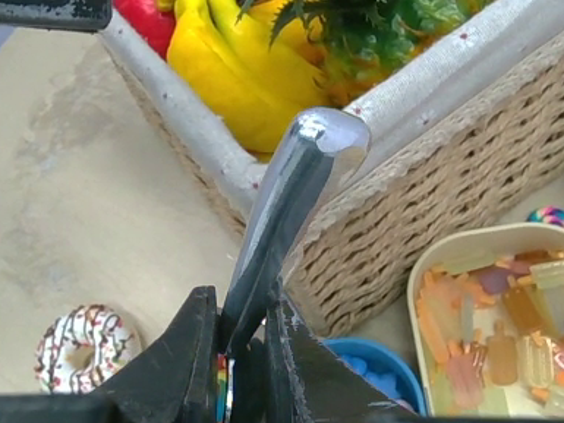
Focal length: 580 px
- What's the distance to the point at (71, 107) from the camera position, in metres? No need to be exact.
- about 0.50 m
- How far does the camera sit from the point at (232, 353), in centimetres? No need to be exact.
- about 13 cm
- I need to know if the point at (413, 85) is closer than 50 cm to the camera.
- yes
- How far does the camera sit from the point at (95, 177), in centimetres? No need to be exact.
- about 46 cm
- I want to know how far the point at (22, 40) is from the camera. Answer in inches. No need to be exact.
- about 22 in
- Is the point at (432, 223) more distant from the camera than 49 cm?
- no
